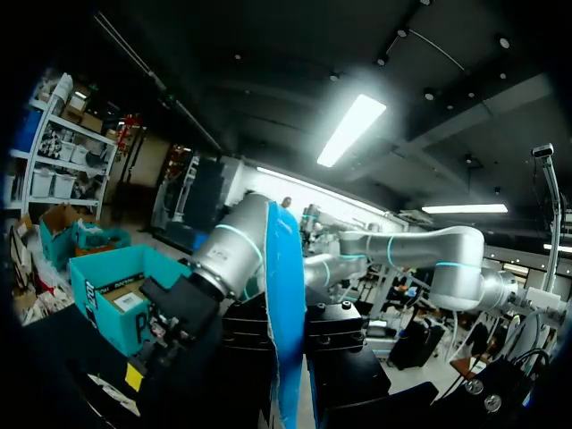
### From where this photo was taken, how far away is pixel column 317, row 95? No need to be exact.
Looks like 222 centimetres.

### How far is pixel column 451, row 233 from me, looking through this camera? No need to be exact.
It's 30 centimetres away.

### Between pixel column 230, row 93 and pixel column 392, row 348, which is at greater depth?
My answer is pixel column 230, row 93.

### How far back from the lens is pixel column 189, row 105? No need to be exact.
About 282 centimetres from the camera.

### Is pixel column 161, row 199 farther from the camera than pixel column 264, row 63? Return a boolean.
True

